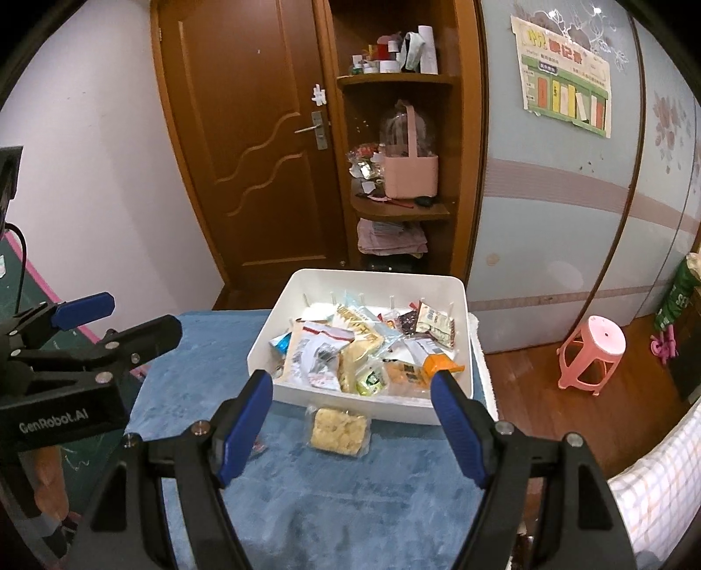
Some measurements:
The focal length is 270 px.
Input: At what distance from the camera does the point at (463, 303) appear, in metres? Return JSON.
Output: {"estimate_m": 0.400}
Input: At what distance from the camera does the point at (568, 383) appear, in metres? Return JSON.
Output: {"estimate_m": 0.882}
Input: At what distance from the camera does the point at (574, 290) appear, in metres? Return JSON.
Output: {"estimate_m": 0.859}
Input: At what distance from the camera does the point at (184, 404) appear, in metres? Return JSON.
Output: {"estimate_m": 0.391}
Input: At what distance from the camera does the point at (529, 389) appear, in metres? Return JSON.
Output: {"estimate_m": 0.969}
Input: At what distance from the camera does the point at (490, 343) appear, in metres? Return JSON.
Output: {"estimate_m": 1.085}
